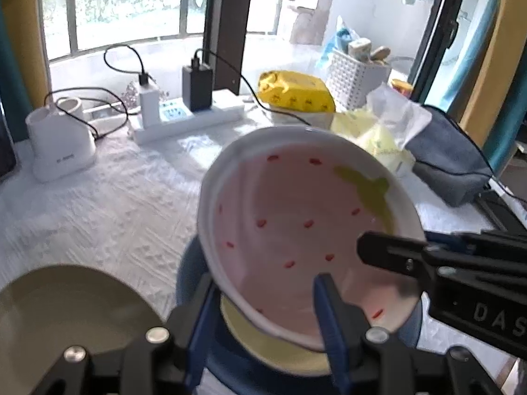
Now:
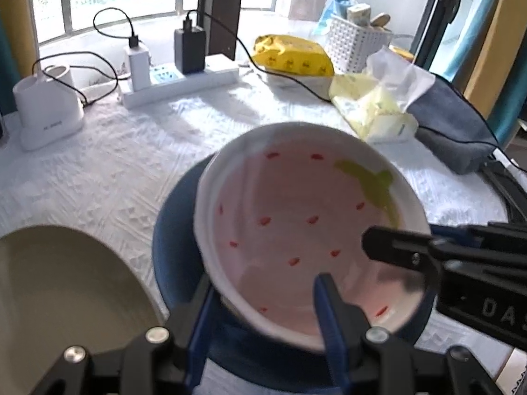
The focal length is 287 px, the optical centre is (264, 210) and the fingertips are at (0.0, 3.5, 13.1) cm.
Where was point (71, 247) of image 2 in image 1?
[91, 285]
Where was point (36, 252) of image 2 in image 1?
[59, 288]
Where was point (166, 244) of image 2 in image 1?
[180, 279]
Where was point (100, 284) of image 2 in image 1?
[121, 319]
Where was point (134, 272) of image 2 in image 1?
[152, 307]
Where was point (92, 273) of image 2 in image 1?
[114, 309]
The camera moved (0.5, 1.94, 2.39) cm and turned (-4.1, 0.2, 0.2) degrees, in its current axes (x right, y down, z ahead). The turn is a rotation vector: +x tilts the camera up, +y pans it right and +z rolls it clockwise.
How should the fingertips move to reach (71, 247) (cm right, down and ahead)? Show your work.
Match in image 1: (91, 285)
Lens distortion: too large to triangulate
Depth by eye: about 17.0 cm
Right of the camera: about -13.8 cm
Down from the camera: about 2.7 cm
From the fingertips = (right, down, depth) - fingertips = (-13.8, 2.7, 17.0) - (0.0, 3.5, 13.1) = (-13.8, -0.8, 3.9) cm
Is that point where the fingertips would close? no
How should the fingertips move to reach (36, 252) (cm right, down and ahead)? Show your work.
Match in image 1: (59, 288)
Lens distortion: too large to triangulate
Depth by eye: about 16.5 cm
Right of the camera: about -17.4 cm
Down from the camera: about 3.2 cm
From the fingertips = (right, down, depth) - fingertips = (-17.4, 3.2, 16.5) - (0.0, 3.5, 13.1) = (-17.4, -0.3, 3.4) cm
Is that point where the fingertips would close? no
